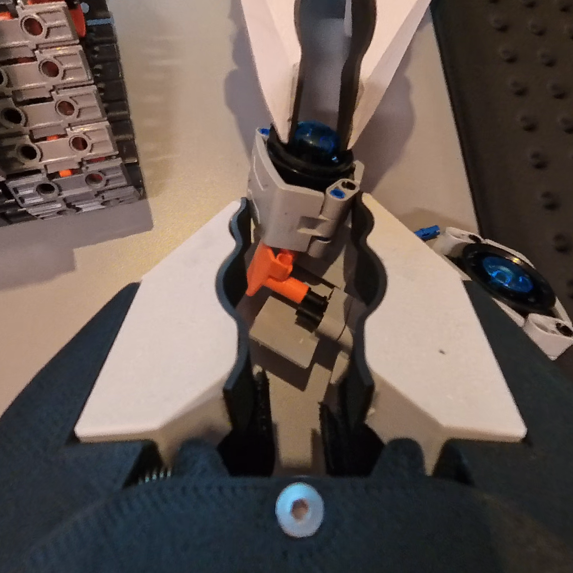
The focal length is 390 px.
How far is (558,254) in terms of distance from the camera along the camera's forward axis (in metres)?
0.172

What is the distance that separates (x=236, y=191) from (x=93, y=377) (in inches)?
5.00

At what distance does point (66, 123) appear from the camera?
0.422 feet

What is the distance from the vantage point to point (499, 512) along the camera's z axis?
0.052 metres

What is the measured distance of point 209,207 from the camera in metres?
0.181

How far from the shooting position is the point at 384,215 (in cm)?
11.4

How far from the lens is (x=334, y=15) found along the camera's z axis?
21.2cm

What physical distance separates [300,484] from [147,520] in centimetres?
1.9

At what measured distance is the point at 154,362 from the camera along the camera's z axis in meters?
0.076

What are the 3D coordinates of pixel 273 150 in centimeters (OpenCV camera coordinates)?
(-0.4, -4.6, 12.5)

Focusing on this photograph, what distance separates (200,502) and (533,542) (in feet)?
0.133

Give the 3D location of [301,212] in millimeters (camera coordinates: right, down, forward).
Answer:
(5, -25, 123)

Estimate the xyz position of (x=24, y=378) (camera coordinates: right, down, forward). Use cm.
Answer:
(-10.0, 3.3, 16.0)

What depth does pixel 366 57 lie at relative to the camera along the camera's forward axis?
0.110m

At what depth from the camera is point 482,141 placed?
189 millimetres
